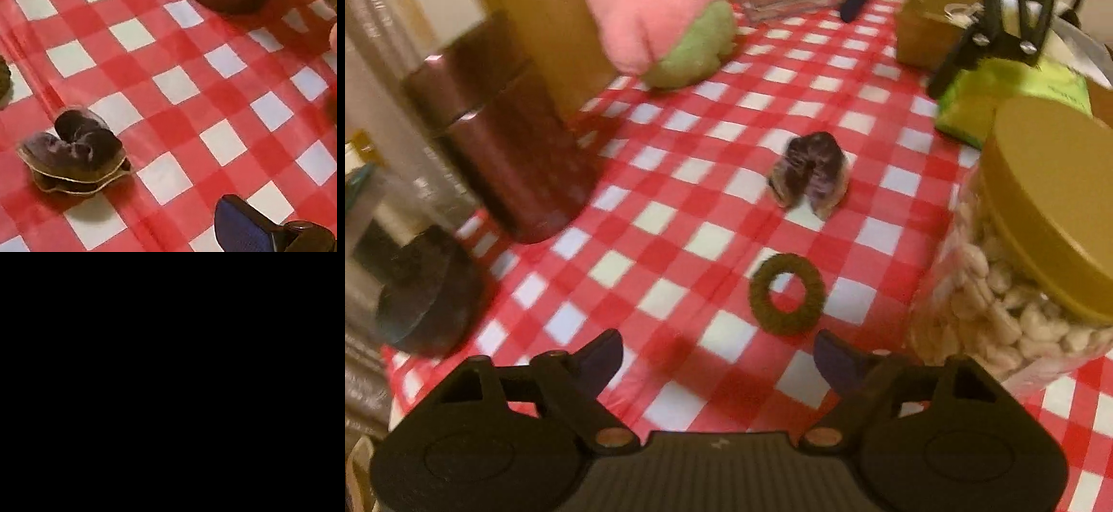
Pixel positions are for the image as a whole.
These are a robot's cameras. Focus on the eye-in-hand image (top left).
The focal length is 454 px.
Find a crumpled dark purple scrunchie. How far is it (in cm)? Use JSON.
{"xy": [76, 154], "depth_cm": 23.7}
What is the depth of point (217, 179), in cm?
28.9
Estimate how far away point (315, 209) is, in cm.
28.8
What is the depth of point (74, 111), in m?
0.265
